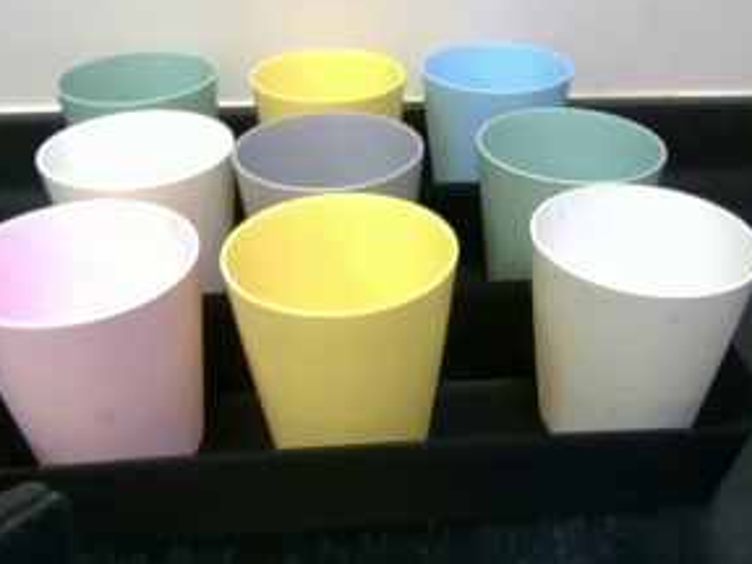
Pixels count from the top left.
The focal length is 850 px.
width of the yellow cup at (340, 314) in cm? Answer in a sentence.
The physical width of the yellow cup at (340, 314) comes out to 6 cm.

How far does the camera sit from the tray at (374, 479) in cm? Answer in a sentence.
In this image, the depth of the tray at (374, 479) is roughly 27 cm.

